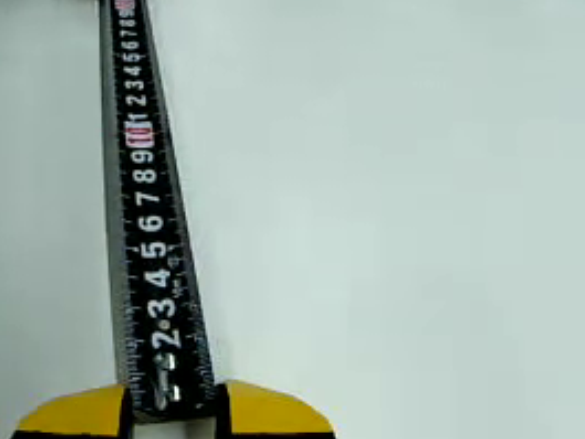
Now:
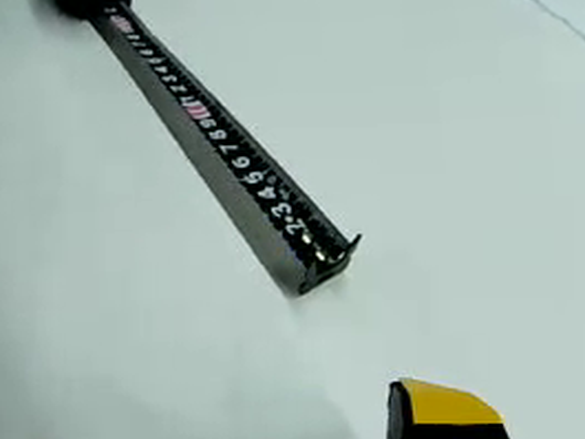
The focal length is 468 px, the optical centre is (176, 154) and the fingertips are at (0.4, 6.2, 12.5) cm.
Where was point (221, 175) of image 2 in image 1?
[117, 234]
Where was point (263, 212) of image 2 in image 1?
[136, 305]
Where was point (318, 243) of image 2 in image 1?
[182, 377]
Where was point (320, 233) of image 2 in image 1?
[189, 364]
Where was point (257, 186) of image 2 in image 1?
[150, 264]
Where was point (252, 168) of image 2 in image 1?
[159, 237]
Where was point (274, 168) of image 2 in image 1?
[184, 248]
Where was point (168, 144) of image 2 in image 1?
[98, 166]
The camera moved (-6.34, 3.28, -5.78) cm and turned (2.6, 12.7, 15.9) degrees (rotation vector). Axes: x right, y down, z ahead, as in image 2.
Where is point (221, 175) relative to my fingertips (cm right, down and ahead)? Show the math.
Match in image 1: (117, 234)
Lens distortion: small
Corrected for the turn = (117, 234) rotated by (-2.6, -12.7, -15.9) degrees = (36, 289)
Disparity in x = 36 - 221 = -185 px
Pixels from centre = 36 - 176 = -140 px
Depth = (focal length × move right - pixels from centre × move ahead) / disparity = (468 × (-6.34) - (-140) × (-5.78)) / (-185) = (-2967.12 - 809.2) / (-185) = -3776.32 / (-185) = 20.4 cm
Right of the camera = (x - centre x) × depth / focal length = (221 - 176) × 20.4 / 468 = 2.0 cm
Down from the camera = (y - centre y) × depth / focal length = (175 - 154) × 20.4 / 468 = 0.9 cm
From the fingertips = (right, down, depth) - fingertips = (2.0, 0.9, 20.4) - (0.4, 6.2, 12.5) = (1.6, -5.3, 7.9) cm
Between the fingers? no
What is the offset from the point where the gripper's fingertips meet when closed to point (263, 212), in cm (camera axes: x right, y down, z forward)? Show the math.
Match in image 1: (136, 305)
Lens distortion: small
Corrected for the turn = (136, 305) rotated by (-2.6, -12.7, -15.9) degrees = (77, 355)
Disparity in x = 77 - 263 = -186 px
Pixels from centre = 77 - 176 = -99 px
Depth = (focal length × move right - pixels from centre × move ahead) / disparity = (468 × (-6.34) - (-99) × (-5.78)) / (-186) = (-2967.12 - 572.22) / (-186) = -3539.34 / (-186) = 19.0 cm
Right of the camera = (x - centre x) × depth / focal length = (263 - 176) × 19.0 / 468 = 3.5 cm
Down from the camera = (y - centre y) × depth / focal length = (212 - 154) × 19.0 / 468 = 2.4 cm
From the fingertips = (right, down, depth) - fingertips = (3.5, 2.4, 19.0) - (0.4, 6.2, 12.5) = (3.1, -3.8, 6.5) cm
Between the fingers? no
